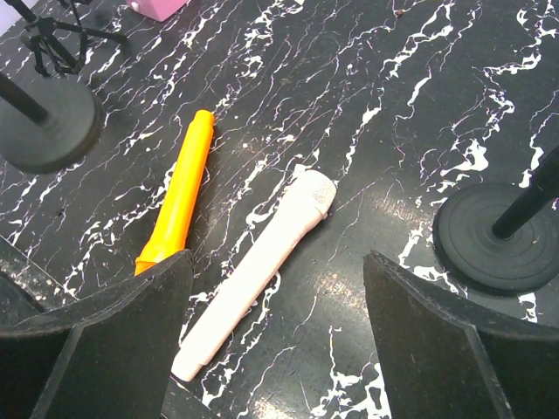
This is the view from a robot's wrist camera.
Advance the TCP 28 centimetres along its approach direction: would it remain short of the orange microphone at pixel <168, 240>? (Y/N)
N

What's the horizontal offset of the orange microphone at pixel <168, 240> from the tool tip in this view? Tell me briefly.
Something like 11.3 centimetres to the left.

